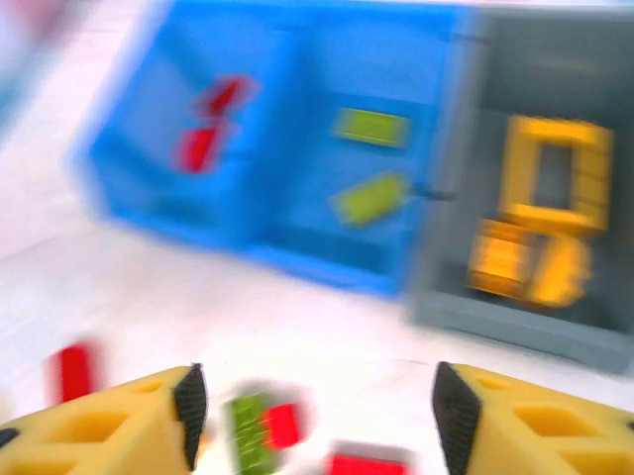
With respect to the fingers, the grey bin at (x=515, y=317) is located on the right.
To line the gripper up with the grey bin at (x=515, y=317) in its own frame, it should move 14 centimeters to the right and 10 centimeters down.
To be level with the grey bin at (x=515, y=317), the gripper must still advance 15 centimeters.
